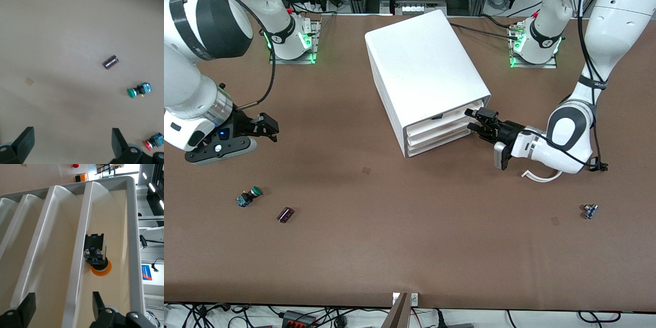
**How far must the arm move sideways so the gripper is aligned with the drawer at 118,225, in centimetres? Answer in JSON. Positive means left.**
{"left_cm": -9.5}

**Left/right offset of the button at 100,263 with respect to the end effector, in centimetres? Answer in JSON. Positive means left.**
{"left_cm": -5.1}

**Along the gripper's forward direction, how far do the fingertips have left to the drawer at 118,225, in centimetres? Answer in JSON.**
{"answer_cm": 9.3}

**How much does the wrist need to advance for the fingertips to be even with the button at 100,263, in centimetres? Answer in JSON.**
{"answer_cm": 3.3}

